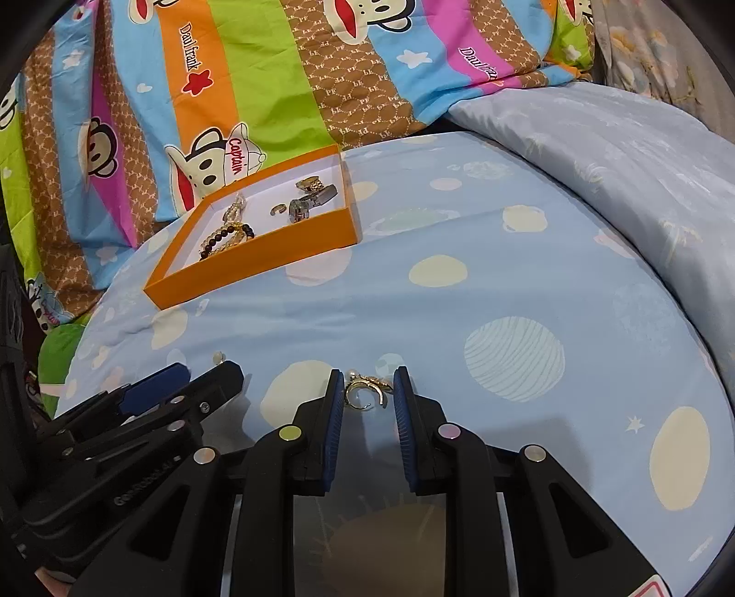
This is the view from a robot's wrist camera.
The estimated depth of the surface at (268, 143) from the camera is 16.9 in.
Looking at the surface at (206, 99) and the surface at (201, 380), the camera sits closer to the surface at (201, 380).
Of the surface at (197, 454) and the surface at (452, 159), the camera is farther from the surface at (452, 159).
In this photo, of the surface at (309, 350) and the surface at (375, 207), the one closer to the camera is the surface at (309, 350).
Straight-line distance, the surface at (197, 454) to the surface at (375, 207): 8.9 in.
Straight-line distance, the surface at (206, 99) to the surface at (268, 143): 7.4 in.
